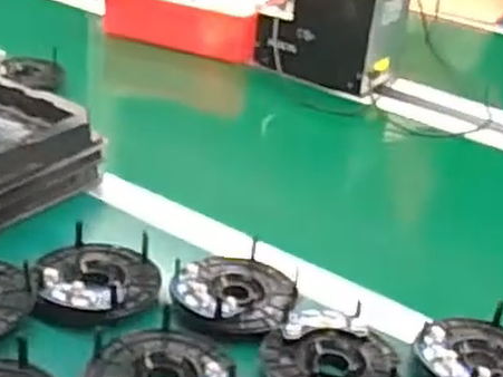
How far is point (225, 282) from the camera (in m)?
0.63
